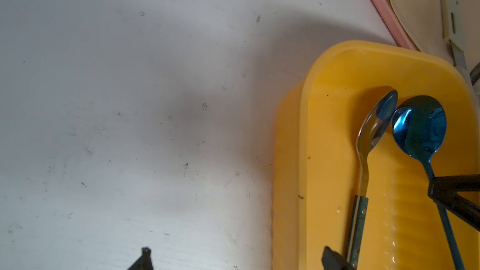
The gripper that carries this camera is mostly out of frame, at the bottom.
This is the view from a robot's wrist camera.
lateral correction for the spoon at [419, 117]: Right.
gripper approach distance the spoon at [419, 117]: 4.3 in.
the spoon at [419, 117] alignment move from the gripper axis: Right by 6.3 in, up by 0.9 in.
